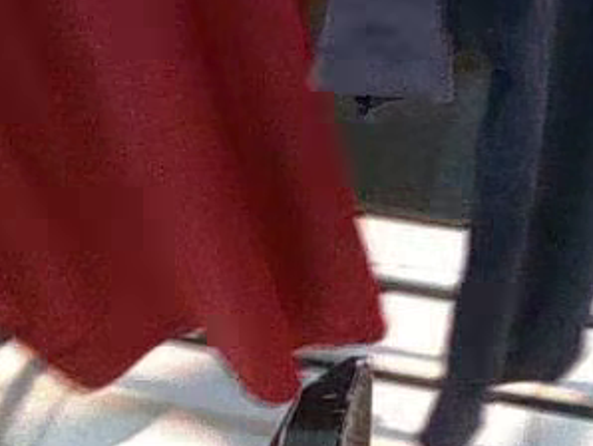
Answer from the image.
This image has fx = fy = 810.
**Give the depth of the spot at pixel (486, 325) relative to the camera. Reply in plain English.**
From the viewpoint of this photo, the spot at pixel (486, 325) is 48.0cm away.

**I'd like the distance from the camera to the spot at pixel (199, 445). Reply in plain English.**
The camera's distance to the spot at pixel (199, 445) comes out to 90.2cm.

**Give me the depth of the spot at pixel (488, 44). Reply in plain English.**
Judging by eye, the spot at pixel (488, 44) is 36.5cm from the camera.

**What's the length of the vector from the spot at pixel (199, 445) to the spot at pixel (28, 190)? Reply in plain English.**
Between the spot at pixel (199, 445) and the spot at pixel (28, 190), the distance is 39.5cm.

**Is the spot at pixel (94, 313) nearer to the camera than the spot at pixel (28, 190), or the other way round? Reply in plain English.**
The spot at pixel (28, 190) and the spot at pixel (94, 313) differ in depth, and the closer of them is the spot at pixel (28, 190).

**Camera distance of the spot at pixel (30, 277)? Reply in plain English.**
The spot at pixel (30, 277) has a depth from the camera of 65.9cm.

